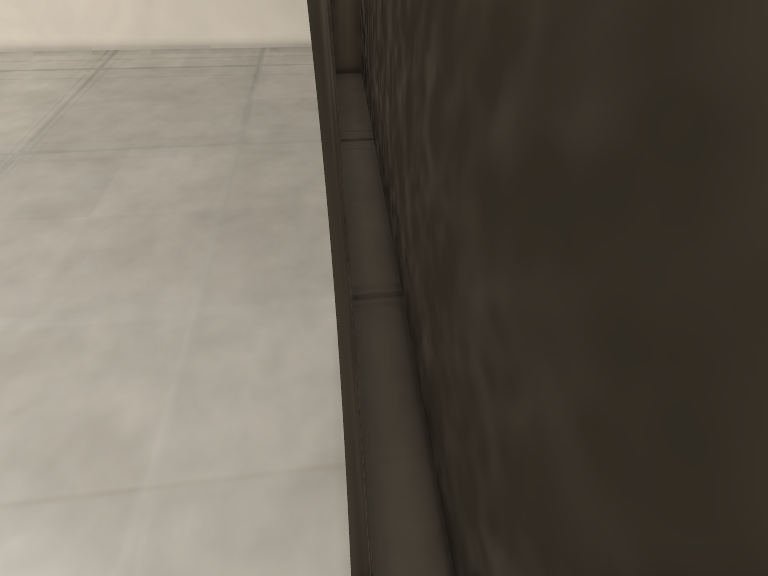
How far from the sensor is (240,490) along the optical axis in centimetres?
49.7

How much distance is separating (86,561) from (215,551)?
0.156 metres

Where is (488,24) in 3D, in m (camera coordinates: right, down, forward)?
(0.067, -0.168, 0.229)

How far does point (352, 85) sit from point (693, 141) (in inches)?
56.48

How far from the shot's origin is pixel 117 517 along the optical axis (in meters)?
0.474

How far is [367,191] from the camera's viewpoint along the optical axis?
929mm

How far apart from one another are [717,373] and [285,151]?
1096mm

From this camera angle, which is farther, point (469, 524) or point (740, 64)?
point (469, 524)

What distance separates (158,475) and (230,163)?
78.9 centimetres

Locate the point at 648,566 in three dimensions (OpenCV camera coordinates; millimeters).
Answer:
(96, 101, 130)

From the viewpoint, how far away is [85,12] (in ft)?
4.593

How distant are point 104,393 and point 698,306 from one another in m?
0.738

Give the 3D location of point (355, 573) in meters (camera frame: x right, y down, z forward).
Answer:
(-0.002, 0.015, 0.020)

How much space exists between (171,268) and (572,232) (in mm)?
791

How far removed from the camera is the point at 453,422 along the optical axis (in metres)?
0.394

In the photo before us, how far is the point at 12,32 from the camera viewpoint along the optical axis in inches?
55.96

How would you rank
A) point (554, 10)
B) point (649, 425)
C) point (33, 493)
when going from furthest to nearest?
point (33, 493), point (554, 10), point (649, 425)

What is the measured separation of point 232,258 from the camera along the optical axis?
771 millimetres

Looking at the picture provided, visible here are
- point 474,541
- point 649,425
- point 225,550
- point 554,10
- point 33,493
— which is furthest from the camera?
point 33,493

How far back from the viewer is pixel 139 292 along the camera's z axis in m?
0.709

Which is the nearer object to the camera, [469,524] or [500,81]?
[500,81]

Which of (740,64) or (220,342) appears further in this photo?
(220,342)

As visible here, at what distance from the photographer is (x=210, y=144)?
1.056 m
